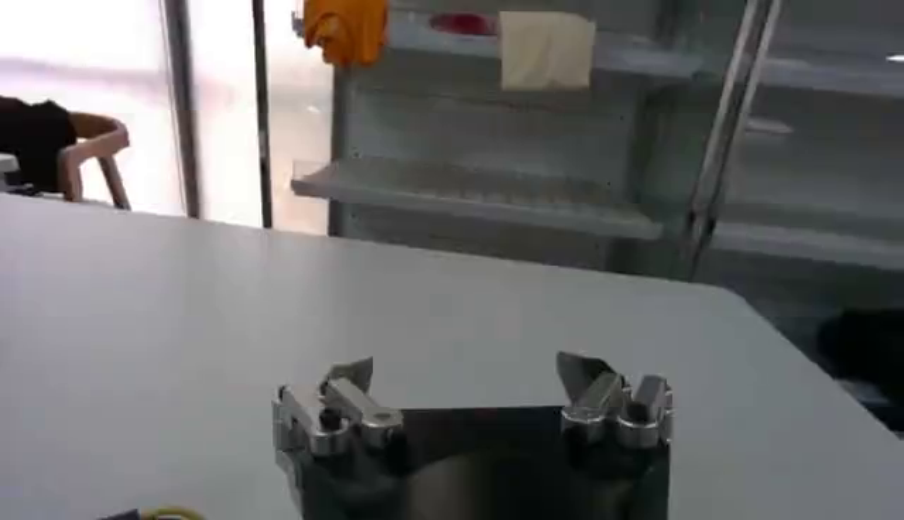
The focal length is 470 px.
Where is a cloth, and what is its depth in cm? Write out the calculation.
Position in the image: (547, 38)
Endpoints: (502, 50), (592, 50)
Span in pixels = 592 - 502 = 90 px
Real span ≈ 19.2 cm
Distance = focal length × real span / span in pixels = 470 × 19.2 / 90 = 100.3 cm
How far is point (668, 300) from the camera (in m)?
0.531
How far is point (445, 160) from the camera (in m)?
1.474
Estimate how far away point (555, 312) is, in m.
0.471
